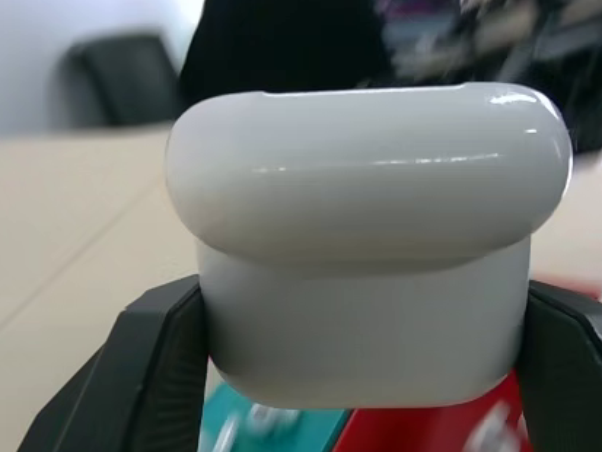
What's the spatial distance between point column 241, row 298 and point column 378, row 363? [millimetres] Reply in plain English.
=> About 23 mm, straight-line.
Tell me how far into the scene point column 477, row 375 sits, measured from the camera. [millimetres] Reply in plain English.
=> Close to 85 mm.
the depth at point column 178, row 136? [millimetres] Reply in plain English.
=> Close to 82 mm.
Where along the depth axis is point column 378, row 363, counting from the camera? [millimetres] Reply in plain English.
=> About 85 mm from the camera.
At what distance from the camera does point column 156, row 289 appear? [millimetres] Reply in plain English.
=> It's 93 mm away.
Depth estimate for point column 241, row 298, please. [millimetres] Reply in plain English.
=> 85 mm from the camera.
